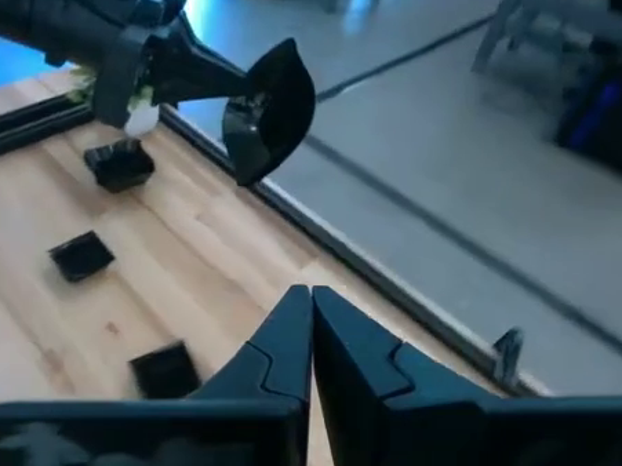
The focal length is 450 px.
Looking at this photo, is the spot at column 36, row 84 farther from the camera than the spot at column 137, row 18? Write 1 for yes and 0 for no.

1

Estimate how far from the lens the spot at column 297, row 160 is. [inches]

82.1

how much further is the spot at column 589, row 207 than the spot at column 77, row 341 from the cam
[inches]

67.9

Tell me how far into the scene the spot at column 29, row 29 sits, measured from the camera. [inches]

11.3

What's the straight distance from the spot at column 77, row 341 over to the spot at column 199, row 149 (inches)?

14.5

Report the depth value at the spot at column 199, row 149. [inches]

28.8

